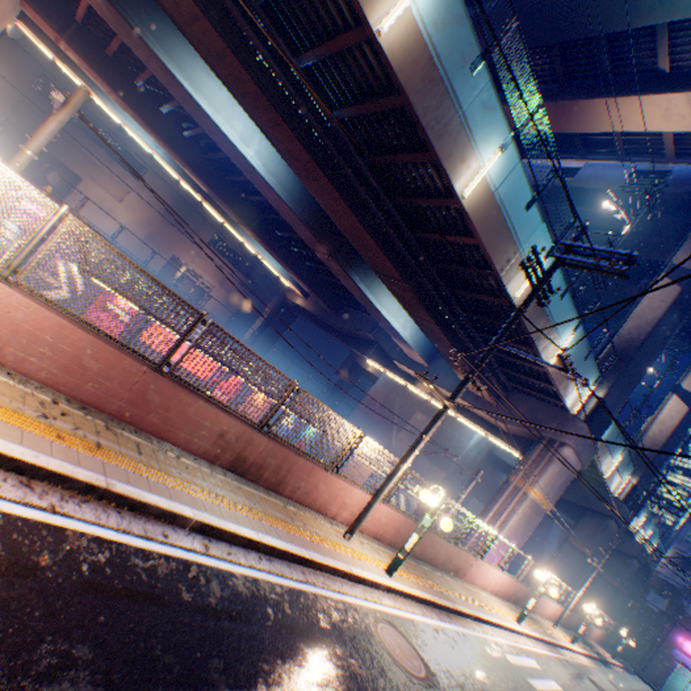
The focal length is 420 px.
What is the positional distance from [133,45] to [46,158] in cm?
3353

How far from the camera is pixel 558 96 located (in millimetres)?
24477

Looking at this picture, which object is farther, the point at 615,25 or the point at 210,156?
the point at 210,156

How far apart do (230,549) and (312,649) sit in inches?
68.2

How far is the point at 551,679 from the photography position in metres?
13.9

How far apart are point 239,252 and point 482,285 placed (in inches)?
1601

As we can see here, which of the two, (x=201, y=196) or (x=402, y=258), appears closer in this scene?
(x=402, y=258)

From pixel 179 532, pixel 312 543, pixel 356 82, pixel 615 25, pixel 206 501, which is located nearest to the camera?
pixel 179 532

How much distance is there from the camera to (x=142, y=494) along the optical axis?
5386 millimetres

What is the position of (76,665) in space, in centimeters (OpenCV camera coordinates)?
(-205, 243, 311)

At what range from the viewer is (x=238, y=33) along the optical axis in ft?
35.2

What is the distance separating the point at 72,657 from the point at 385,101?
12.1m

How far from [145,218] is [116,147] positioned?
23.8 feet

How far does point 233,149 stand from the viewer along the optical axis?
1731 cm

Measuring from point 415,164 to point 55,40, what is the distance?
22180mm

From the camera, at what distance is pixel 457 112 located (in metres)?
11.4

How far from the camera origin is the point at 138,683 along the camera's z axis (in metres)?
3.35

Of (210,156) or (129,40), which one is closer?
(129,40)

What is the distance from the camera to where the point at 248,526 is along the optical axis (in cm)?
692

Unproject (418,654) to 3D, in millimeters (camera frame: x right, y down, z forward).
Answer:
(1330, 5757, 7978)

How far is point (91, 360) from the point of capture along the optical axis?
242 inches

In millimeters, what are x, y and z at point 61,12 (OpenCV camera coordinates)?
(-14348, -16764, 20179)

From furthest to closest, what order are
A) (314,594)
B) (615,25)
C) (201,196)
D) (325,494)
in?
(201,196) → (615,25) → (325,494) → (314,594)
